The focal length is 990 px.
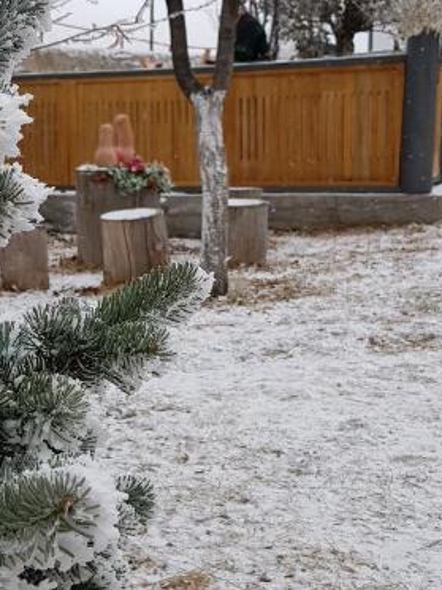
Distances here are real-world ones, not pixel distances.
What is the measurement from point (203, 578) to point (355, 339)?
3668 millimetres

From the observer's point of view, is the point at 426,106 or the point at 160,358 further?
the point at 426,106

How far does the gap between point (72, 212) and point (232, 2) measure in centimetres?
477

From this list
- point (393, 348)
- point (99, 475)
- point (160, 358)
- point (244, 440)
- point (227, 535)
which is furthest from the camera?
point (393, 348)

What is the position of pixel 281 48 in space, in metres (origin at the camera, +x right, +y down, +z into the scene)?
(1.61, -6.80, 27.70)

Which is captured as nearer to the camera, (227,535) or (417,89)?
(227,535)

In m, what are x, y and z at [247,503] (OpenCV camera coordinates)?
(0.11, 0.91, 4.36)

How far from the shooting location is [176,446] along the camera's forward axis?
5.08 m

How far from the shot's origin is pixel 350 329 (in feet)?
24.2

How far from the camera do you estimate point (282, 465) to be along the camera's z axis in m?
4.81

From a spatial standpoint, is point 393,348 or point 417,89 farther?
point 417,89

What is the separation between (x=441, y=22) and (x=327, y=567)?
12.2 meters

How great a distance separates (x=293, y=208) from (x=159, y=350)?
10726 mm

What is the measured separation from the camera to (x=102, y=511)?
102cm

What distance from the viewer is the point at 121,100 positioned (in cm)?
1283

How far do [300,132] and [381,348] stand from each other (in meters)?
5.85

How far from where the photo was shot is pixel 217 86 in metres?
8.41

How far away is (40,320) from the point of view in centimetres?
155

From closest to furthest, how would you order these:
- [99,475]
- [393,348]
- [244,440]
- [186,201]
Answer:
[99,475], [244,440], [393,348], [186,201]

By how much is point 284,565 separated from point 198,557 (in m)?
0.33

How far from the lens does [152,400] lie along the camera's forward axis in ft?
19.2

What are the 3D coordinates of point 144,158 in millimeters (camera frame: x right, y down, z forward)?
(-995, -1769, 12834)

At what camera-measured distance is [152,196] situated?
10062mm
